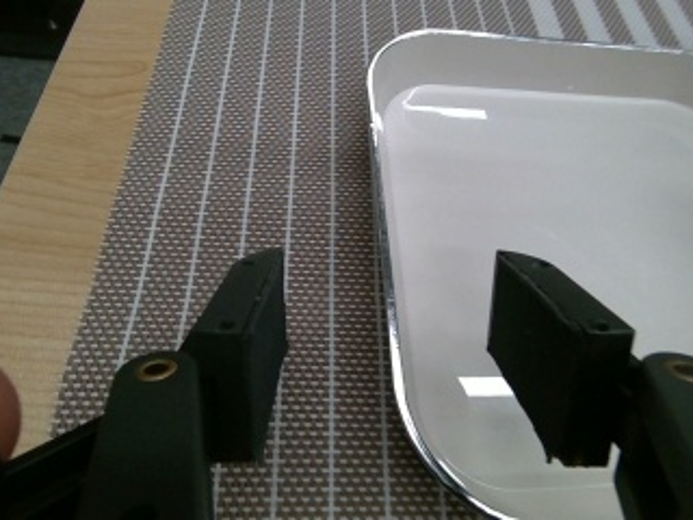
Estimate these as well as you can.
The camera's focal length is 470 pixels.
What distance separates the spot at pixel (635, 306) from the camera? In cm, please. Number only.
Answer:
13.8
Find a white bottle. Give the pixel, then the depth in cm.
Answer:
not in the image
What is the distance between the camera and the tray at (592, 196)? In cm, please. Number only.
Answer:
15.8
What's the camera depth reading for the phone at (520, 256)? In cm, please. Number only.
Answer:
no phone in view
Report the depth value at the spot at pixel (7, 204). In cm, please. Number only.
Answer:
13.2
